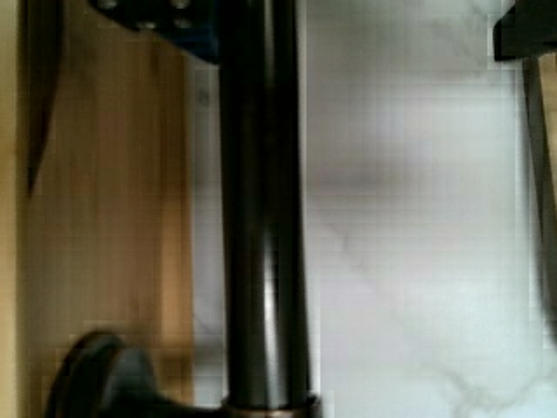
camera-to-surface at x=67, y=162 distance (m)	0.13
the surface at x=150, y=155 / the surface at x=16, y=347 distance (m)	0.10
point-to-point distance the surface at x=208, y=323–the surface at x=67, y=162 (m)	0.11
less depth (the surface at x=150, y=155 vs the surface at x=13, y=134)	surface at x=13, y=134
